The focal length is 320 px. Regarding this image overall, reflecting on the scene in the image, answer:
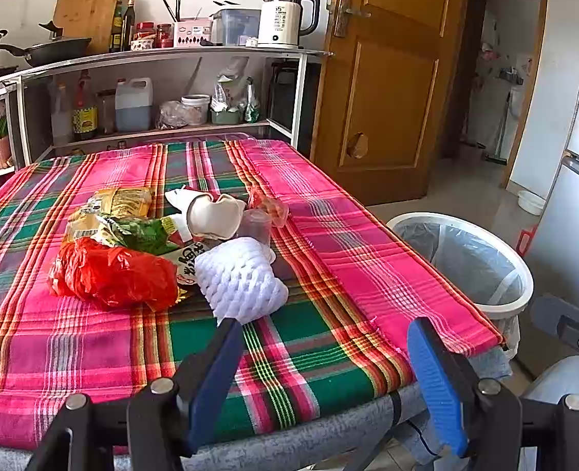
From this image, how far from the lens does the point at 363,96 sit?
4.094ft

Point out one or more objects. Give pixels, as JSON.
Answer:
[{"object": "bench", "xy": [45, 365]}, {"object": "white foam fruit net", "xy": [240, 280]}]

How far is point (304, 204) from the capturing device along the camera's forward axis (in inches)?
15.26

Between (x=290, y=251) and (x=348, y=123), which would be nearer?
(x=290, y=251)

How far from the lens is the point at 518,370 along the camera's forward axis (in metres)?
0.708

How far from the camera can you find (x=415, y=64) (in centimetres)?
125.1

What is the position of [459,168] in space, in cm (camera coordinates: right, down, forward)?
(150.8, -61.2, 249.4)

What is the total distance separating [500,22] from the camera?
220.5 centimetres

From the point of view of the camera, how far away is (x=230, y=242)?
9.16 inches

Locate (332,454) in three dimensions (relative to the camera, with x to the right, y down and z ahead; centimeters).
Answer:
(2.2, 13.3, 15.8)

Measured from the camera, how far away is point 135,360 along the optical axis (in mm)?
182

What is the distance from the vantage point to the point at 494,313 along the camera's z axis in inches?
11.83

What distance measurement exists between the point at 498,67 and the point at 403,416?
152.46 inches

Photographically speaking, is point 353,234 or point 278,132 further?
point 278,132

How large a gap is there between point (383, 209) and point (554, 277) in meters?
1.021

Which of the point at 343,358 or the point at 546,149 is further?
the point at 546,149

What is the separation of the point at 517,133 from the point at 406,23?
1599 mm

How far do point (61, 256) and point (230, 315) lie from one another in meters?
0.146
